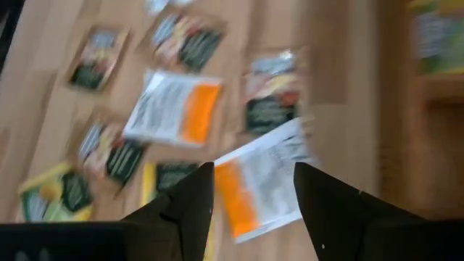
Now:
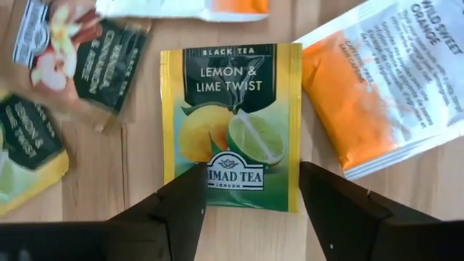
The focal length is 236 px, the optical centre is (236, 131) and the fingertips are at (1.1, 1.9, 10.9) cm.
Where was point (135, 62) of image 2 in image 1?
[136, 162]
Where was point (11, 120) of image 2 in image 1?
[68, 185]
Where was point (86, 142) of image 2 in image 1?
[104, 202]
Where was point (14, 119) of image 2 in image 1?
[69, 184]
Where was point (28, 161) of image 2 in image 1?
[72, 208]
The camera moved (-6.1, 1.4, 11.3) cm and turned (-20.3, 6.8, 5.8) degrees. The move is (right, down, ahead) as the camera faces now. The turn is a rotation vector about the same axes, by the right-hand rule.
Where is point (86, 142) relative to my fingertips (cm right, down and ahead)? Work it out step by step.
Same point in image 1: (104, 202)
Lens distortion: too large to triangulate
Depth by eye ≈ 9.9 cm
Right of the camera = (x − centre x) × depth / focal length = (86 − 236) × 9.9 / 236 = -6.3 cm
Down from the camera = (y − centre y) × depth / focal length = (142 − 131) × 9.9 / 236 = 0.5 cm
Offset = (right, down, depth) − fingertips = (-6.3, 0.5, 9.9) − (1.1, 1.9, 10.9) = (-7.4, -1.4, -1.0) cm
Between the fingers? no
